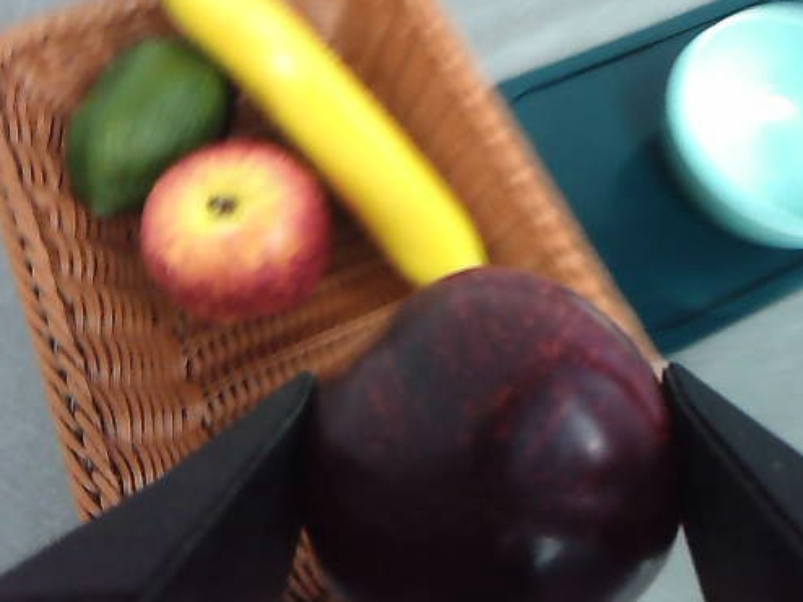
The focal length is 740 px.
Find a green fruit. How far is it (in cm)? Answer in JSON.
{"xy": [142, 116], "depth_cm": 29.7}
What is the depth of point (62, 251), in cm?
28.2
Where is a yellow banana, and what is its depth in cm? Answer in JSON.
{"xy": [311, 98], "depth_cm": 31.0}
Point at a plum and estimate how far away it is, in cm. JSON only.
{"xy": [494, 441], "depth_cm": 8.9}
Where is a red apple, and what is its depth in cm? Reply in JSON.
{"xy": [236, 226], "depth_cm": 26.6}
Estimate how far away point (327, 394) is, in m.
0.11
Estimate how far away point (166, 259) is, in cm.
26.7
